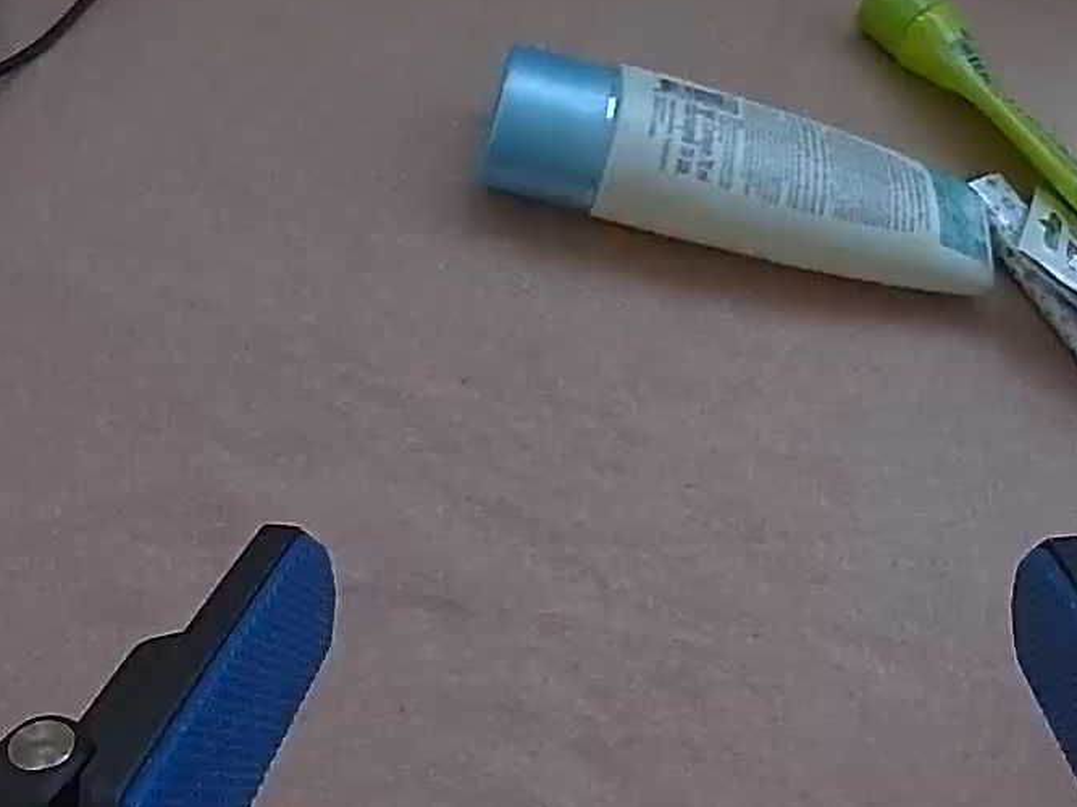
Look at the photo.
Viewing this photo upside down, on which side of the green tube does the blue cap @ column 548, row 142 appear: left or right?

Right

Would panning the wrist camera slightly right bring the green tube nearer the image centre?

Yes

